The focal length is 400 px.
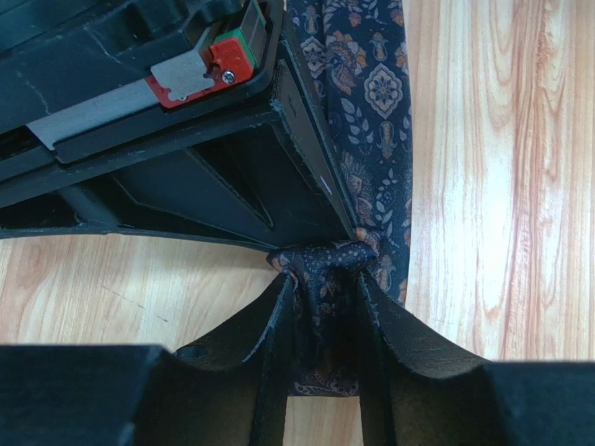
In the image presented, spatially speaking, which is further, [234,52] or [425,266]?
[425,266]

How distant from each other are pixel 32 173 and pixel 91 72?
0.038m

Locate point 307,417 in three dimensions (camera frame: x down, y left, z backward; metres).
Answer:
(0.074, -0.004, -0.151)

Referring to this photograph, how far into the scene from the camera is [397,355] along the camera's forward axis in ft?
0.237

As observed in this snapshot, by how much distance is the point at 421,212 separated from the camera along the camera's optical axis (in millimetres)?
159

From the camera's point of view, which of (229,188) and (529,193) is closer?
(229,188)

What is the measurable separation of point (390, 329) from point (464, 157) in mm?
101

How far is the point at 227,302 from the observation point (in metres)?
0.162

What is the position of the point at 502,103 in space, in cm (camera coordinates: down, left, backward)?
(-5.1, -8.6, -16.3)

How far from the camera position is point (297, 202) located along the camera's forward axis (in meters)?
0.121

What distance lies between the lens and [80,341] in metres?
0.167

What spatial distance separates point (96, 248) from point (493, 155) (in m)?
0.169

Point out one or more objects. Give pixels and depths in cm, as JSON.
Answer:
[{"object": "wooden table", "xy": [530, 186], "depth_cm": 15.6}]

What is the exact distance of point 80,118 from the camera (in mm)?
82

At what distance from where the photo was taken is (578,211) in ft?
0.497

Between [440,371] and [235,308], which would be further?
[235,308]

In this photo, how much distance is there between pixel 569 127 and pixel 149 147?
162 mm

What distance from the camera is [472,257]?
15.4cm
